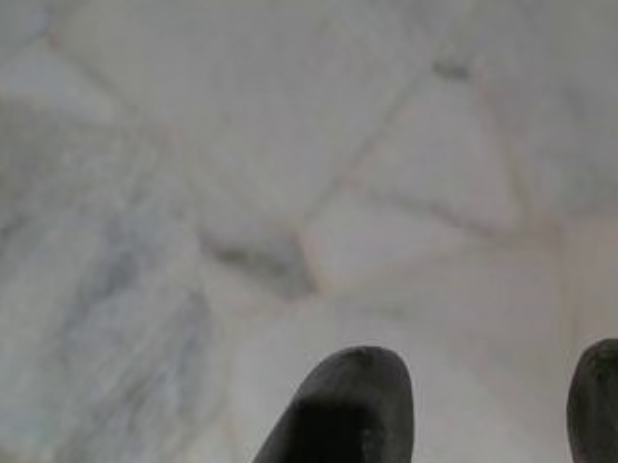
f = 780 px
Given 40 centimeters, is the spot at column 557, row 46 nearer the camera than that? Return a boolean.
false
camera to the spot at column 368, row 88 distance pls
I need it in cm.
I'd estimate 73.6 centimeters.
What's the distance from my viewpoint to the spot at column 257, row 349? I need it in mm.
730 millimeters.
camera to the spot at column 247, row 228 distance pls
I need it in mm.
The camera is 749 millimeters from the spot at column 247, row 228.
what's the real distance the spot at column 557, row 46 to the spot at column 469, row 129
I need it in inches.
4.2 inches or so.
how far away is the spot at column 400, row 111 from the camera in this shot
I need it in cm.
Roughly 72.3 centimeters from the viewpoint.
